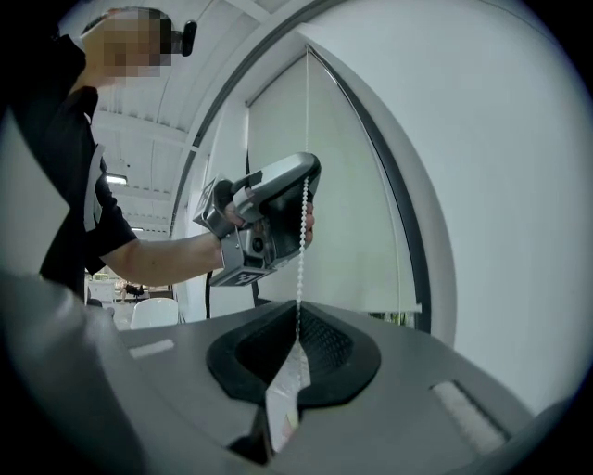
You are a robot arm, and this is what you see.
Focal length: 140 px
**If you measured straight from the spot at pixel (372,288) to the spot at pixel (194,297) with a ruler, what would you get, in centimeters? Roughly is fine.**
Approximately 144 centimeters.

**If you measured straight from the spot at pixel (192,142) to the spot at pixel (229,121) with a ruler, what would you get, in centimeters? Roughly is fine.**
Approximately 99 centimeters.

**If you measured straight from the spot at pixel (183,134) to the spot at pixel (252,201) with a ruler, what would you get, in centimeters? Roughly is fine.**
Approximately 219 centimeters.

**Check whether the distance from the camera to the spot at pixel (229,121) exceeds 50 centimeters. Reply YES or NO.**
YES.

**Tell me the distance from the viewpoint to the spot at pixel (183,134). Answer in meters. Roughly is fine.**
Approximately 1.25 meters.

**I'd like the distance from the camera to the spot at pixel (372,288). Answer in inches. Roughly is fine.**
Approximately 15 inches.

